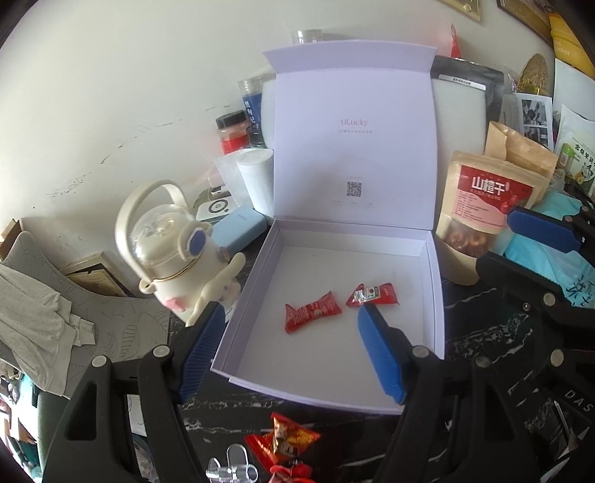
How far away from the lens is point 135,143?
0.412 meters

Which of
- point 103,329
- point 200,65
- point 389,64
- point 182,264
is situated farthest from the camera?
point 103,329

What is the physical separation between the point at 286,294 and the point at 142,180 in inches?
18.36

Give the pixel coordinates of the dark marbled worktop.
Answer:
(490, 338)

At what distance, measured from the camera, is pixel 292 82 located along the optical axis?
0.919 ft

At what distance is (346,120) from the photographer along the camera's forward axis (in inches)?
10.77

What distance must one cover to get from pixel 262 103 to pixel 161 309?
678 mm

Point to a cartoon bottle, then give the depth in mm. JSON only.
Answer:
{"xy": [175, 255], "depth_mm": 194}

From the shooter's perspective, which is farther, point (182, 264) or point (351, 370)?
point (351, 370)

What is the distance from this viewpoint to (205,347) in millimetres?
84

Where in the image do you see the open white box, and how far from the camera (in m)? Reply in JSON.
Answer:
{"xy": [435, 296], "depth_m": 0.232}

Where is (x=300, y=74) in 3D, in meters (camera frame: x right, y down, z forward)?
(0.005, -0.241, 0.274)

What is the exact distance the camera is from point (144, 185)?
6.93 inches

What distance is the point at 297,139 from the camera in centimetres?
29.9

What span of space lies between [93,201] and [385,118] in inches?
28.89

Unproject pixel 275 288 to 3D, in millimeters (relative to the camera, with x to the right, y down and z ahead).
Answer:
(-30, 66, 319)

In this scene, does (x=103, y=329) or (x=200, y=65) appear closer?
(x=200, y=65)

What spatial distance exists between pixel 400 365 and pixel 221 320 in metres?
0.083

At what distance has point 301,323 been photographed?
27.3 centimetres

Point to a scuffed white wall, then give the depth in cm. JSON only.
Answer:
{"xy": [129, 92], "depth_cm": 32.6}

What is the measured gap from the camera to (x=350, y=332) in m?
0.260
